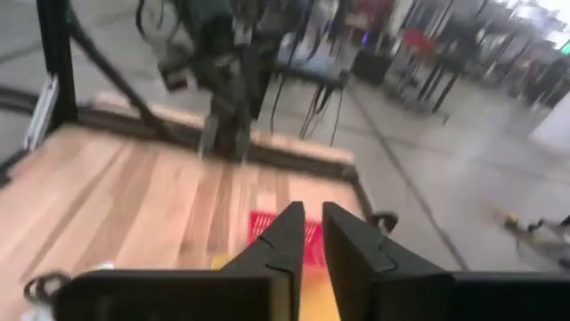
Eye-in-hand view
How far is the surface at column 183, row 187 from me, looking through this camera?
0.601 m
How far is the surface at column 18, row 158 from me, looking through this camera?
0.533 m
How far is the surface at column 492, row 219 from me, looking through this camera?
2.481 m
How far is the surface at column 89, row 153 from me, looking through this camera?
0.597 m
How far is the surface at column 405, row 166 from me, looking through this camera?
2.791 m
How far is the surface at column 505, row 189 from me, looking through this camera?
3.046 m
